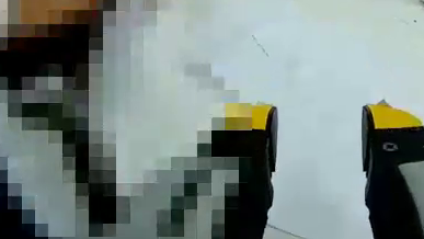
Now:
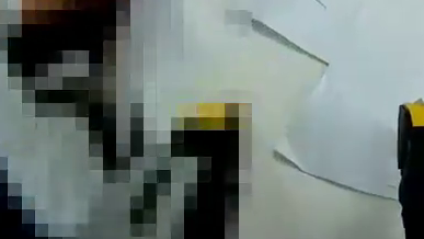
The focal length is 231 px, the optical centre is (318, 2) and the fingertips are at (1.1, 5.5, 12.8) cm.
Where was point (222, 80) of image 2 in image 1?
[182, 132]
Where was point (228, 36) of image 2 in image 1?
[187, 88]
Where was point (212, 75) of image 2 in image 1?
[172, 126]
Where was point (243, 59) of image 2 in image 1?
[198, 110]
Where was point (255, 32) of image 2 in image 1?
[212, 84]
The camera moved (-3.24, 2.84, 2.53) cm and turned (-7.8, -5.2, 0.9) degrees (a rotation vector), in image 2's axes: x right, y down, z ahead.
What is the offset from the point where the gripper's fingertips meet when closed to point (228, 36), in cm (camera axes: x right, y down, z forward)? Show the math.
In image 1: (187, 88)
Lens distortion: too large to triangulate
Estimated depth: about 18.8 cm
Right of the camera: about -7.8 cm
Down from the camera: about 3.0 cm
Offset = (right, down, depth) - fingertips = (-7.8, 3.0, 18.8) - (1.1, 5.5, 12.8) = (-8.9, -2.5, 6.0) cm
Would the fingertips close on that exact spot? no
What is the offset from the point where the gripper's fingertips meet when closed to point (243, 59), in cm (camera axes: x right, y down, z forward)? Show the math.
In image 1: (198, 110)
Lens distortion: too large to triangulate
Estimated depth: about 16.4 cm
Right of the camera: about -5.7 cm
Down from the camera: about 4.3 cm
Offset = (right, down, depth) - fingertips = (-5.7, 4.3, 16.4) - (1.1, 5.5, 12.8) = (-6.8, -1.2, 3.6) cm
Would the fingertips close on that exact spot? no
